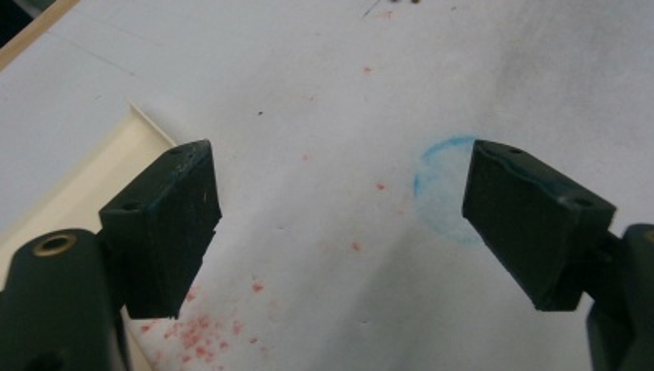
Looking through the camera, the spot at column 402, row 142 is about 16.5 cm away.
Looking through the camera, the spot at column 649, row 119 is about 14.1 cm away.
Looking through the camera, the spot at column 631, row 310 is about 5.8 cm away.
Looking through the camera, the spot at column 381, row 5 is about 21.3 cm away.
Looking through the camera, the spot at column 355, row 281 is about 14.2 cm away.
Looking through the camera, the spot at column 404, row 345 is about 12.6 cm away.
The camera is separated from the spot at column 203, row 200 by 10.0 cm.
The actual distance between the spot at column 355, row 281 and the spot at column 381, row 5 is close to 16.3 cm.
